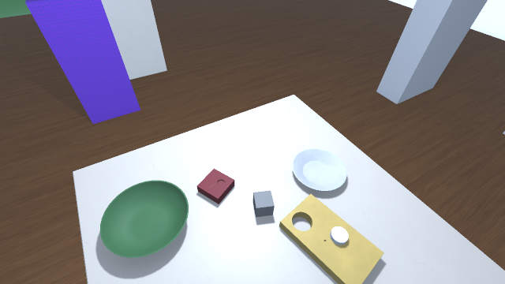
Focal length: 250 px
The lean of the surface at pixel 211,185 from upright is 90 degrees.
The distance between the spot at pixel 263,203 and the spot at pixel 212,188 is 12.8 centimetres.
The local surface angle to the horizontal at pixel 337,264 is 0 degrees.
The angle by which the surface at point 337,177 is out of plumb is 59 degrees.
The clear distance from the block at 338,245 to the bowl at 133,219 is 19.6 centimetres.
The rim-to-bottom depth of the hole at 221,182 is 0.3 centimetres.
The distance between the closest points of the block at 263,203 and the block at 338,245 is 2.8 centimetres.
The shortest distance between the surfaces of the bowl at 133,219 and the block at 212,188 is 4.0 centimetres.
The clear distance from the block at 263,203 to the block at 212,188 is 6.3 centimetres.
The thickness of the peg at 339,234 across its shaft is 3.5 centimetres.
